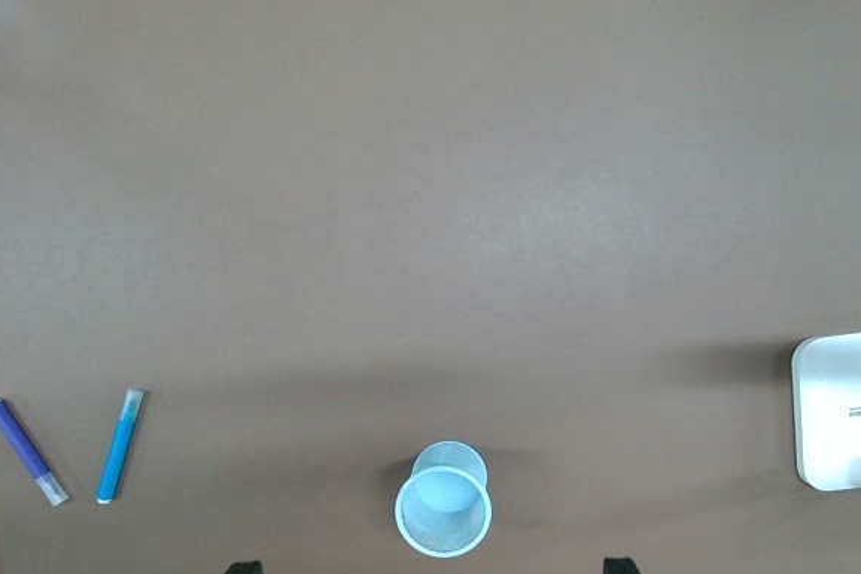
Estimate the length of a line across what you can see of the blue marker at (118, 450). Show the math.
Physical size ≈ 13.2 cm
Edges: (104, 503), (136, 388)
Apparent size = √((136 - 104)² + (503 - 388)²) = 119 px
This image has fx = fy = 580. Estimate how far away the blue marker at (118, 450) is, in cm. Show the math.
Depth = focal length · physical size / apparent size = 580 · 13.2 / 119 = 64.3 cm
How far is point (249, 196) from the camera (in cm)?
59.3
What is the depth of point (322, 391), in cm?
62.0
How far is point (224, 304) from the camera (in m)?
0.608
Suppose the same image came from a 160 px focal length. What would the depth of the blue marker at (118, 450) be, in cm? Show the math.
Depth = focal length · physical size / apparent size = 160 · 13.2 / 119 = 17.7 cm
